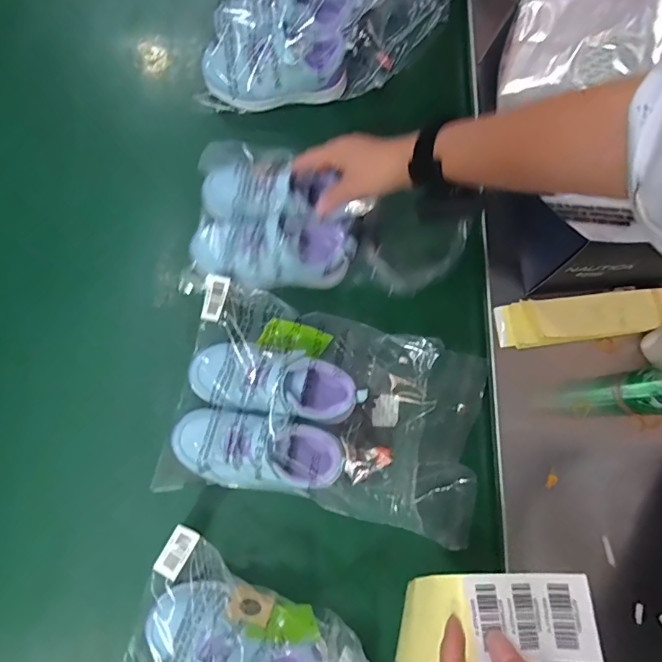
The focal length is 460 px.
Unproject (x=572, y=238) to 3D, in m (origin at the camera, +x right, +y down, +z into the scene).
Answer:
(0.249, -0.095, 0.473)

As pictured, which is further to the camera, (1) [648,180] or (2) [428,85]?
(2) [428,85]

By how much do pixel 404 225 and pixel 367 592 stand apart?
1.388 ft

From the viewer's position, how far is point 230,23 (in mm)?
568

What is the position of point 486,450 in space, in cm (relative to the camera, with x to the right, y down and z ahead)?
(18.6, 14.2, 54.7)

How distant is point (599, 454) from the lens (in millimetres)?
689

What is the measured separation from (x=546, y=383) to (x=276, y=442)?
0.488 meters

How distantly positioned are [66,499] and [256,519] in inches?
8.53

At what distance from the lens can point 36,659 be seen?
0.470 meters

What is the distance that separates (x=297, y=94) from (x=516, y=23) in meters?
0.271

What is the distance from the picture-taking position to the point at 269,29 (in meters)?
0.560

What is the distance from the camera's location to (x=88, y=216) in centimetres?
56.5

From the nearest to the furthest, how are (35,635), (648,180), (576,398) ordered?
(648,180) → (35,635) → (576,398)

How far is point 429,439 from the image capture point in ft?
1.749

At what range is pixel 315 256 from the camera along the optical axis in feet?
1.794

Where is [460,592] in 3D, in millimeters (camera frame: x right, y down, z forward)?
(89, 179, 314)

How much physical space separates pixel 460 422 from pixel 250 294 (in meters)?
0.288

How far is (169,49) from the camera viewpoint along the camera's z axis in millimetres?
620

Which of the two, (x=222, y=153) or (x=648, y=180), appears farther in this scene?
(x=222, y=153)

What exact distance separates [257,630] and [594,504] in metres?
0.470

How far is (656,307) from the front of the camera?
57.0 cm

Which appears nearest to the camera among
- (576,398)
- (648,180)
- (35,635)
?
(648,180)

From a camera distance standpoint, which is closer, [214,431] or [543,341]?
[214,431]
